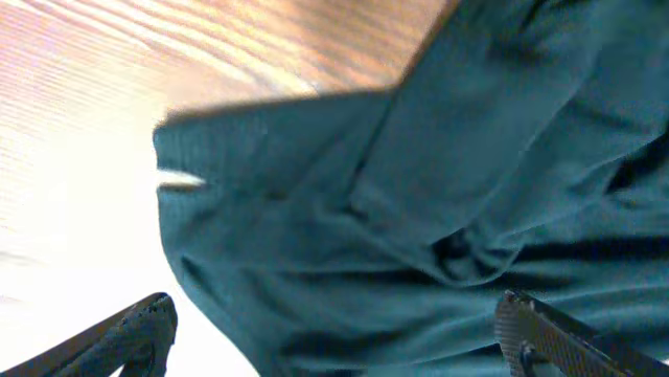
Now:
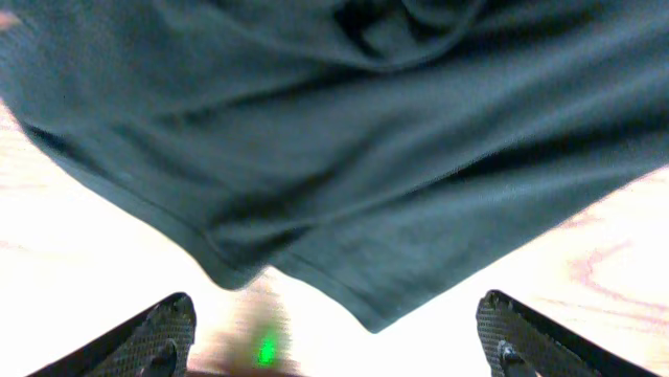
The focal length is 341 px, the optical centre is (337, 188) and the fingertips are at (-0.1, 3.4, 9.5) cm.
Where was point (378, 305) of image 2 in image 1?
out of view
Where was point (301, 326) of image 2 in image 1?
out of view
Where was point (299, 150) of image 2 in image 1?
[378, 314]
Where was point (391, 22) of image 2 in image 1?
[466, 261]
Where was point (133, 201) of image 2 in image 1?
[224, 319]
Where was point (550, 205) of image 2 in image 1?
out of view
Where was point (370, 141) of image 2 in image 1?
[432, 320]
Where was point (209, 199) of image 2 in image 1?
[288, 330]
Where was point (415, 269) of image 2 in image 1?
out of view
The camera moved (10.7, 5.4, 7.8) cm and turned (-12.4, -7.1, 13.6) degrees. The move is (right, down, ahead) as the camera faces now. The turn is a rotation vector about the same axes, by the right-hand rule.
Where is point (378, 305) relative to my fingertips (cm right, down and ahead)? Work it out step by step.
In image 1: out of view, so can't triangulate
Depth ≈ 26.2 cm
Right of the camera = (x - centre x) · depth / focal length = (378 - 337) · 26.2 / 341 = 3.2 cm
Down from the camera = (y - centre y) · depth / focal length = (305 - 188) · 26.2 / 341 = 9.0 cm
Offset = (right, down, depth) - fingertips = (3.2, 9.0, 26.2) - (-0.1, 3.4, 9.5) = (3.3, 5.6, 16.7) cm
Between the fingers? no
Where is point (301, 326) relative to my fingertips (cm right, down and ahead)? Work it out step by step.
In image 1: out of view, so can't triangulate
Depth ≈ 27.9 cm
Right of the camera = (x - centre x) · depth / focal length = (301 - 337) · 27.9 / 341 = -2.9 cm
Down from the camera = (y - centre y) · depth / focal length = (326 - 188) · 27.9 / 341 = 11.3 cm
Offset = (right, down, depth) - fingertips = (-2.9, 11.3, 27.9) - (-0.1, 3.4, 9.5) = (-2.8, 7.9, 18.4) cm
Between the fingers? no
